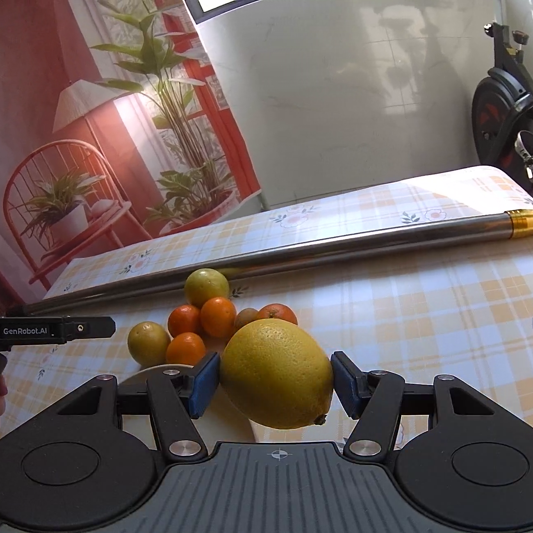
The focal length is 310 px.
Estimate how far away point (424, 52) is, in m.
0.857
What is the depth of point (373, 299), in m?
0.265
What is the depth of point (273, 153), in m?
1.285
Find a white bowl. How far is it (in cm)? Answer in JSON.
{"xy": [222, 422], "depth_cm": 21.7}
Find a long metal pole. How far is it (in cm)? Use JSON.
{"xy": [523, 222], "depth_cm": 23.0}
